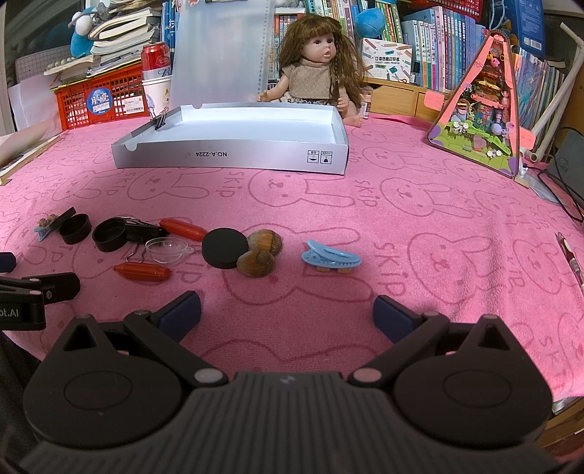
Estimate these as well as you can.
the black cap near [223, 245] - width: 3.2cm
front-most of the doll near [321, 65], the triangular toy house: the triangular toy house
depth of the black cap near [223, 245]: 18.3cm
range the doll near [321, 65] to the black cap near [223, 245]: 43.7cm
the blue hair clip depth: 17.5cm
